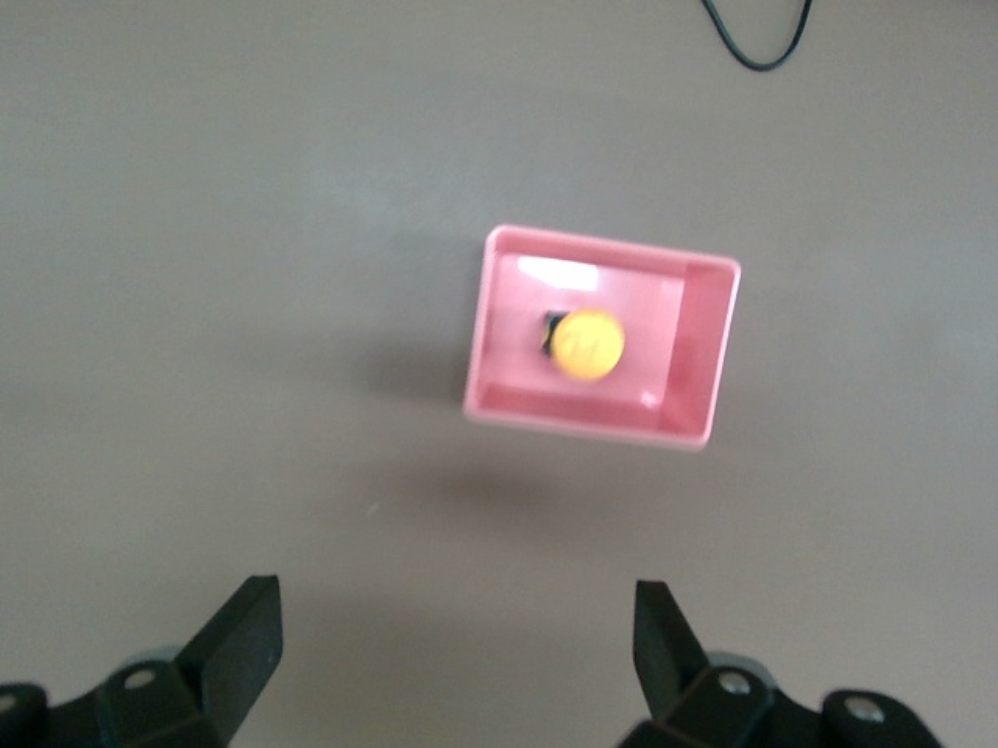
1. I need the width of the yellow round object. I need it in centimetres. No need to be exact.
about 4 centimetres
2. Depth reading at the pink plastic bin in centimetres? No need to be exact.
about 42 centimetres
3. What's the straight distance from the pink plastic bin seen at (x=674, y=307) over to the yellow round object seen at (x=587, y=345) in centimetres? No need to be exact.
about 12 centimetres
